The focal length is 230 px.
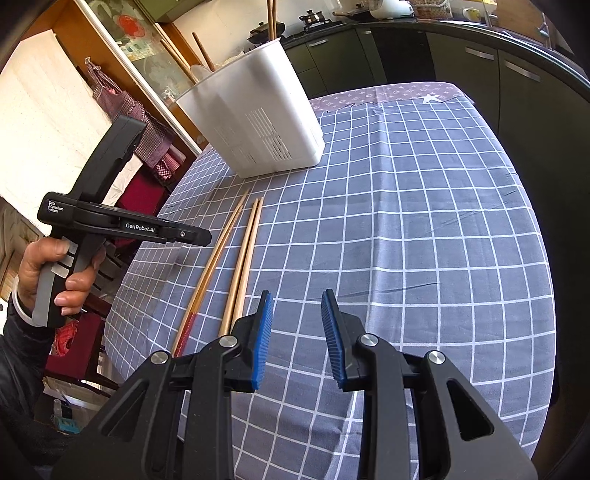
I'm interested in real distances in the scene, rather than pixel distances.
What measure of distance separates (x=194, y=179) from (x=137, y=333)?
0.317m

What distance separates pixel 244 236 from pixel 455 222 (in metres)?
0.211

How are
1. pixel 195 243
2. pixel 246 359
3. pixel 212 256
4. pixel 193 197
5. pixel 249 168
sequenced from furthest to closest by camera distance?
pixel 193 197
pixel 249 168
pixel 212 256
pixel 195 243
pixel 246 359

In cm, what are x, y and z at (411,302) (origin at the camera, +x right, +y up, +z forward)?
(8.3, -4.1, 14.0)

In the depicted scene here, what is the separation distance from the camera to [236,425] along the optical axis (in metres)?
0.136

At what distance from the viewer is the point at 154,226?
0.546ft

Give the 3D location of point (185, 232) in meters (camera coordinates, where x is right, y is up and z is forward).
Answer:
(-0.107, 0.011, 0.210)

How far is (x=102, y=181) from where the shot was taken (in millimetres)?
131

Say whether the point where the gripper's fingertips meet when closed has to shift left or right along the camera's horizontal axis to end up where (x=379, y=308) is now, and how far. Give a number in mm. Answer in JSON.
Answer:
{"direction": "right", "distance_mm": 60}

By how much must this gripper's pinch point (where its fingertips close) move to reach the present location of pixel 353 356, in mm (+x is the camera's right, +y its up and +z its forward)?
(21, -4, -57)

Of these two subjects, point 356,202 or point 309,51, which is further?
point 309,51

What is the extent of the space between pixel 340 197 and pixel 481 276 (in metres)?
0.152

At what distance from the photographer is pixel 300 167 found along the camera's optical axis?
0.912 feet

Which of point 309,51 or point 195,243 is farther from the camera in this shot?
point 309,51

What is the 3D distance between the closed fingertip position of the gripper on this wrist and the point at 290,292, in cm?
5.9

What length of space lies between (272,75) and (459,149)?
0.698 ft

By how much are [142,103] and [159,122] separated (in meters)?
0.172

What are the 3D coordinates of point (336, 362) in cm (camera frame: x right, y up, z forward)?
(1.6, -4.4, 7.5)

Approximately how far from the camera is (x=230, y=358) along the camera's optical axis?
0.236 ft

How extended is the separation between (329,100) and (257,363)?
0.450 m

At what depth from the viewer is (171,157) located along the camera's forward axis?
1223 millimetres

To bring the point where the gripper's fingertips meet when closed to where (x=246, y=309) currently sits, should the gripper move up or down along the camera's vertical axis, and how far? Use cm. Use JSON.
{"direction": "down", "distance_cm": 2.3}

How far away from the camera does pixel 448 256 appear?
0.143m

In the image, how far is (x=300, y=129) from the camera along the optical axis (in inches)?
8.88

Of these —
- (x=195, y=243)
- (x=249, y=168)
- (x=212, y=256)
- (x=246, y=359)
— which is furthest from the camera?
(x=249, y=168)

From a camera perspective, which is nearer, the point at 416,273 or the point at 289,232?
the point at 416,273

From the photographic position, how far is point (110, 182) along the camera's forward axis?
0.457 ft
